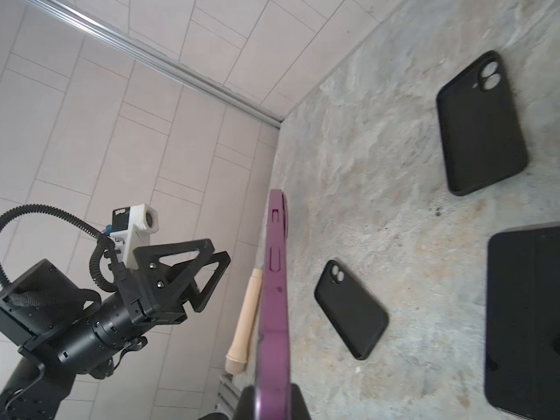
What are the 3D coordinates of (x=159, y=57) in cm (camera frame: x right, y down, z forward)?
(-32.8, -37.7, 80.2)

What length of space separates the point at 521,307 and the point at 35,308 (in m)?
0.450

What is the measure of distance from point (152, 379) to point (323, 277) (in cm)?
50.1

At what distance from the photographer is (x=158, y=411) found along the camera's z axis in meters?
0.658

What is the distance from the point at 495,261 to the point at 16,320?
0.471 metres

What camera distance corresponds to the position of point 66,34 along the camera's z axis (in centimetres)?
71.9

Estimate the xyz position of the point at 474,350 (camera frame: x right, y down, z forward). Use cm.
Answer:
(18.5, 12.7, 27.9)

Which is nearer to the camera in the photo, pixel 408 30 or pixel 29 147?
pixel 408 30

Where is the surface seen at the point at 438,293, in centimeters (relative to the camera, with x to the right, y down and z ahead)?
(17.4, 8.9, 32.8)

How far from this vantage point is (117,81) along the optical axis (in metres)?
0.759

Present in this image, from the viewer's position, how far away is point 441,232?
1.145ft

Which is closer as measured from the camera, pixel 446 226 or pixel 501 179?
pixel 501 179

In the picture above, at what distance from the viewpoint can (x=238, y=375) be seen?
26.27 inches

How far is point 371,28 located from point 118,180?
0.662 metres

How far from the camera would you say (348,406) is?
1.234 feet

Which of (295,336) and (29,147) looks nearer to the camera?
(295,336)

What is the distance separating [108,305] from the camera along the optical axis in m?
0.293

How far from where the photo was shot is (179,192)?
788 mm

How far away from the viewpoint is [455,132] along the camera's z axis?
37.4 centimetres

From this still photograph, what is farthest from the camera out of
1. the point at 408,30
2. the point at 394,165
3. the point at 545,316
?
the point at 408,30

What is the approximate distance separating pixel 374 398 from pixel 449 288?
15.6 centimetres

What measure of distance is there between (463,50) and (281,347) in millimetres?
467

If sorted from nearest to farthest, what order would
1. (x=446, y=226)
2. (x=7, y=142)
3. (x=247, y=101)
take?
(x=446, y=226) → (x=7, y=142) → (x=247, y=101)
